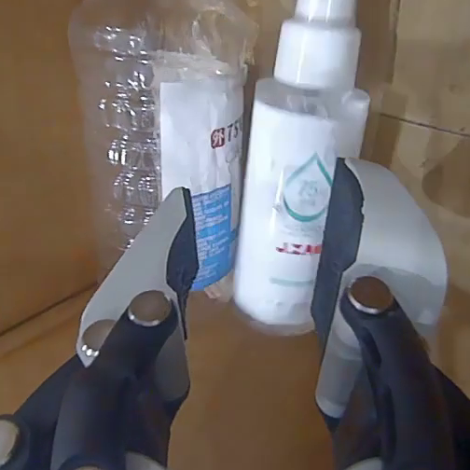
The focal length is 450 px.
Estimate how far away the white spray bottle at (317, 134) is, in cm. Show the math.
True span: about 3.7 cm
Edges: (251, 121), (361, 143)
Apparent span = sqrt((361 - 251)^2 + (143 - 121)^2) = 112 px
Distance = focal length * true span / apparent span = 450 * 3.7 / 112 = 14.9 cm
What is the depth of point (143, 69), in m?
0.158
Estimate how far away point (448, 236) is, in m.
0.159
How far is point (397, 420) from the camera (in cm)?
6.6
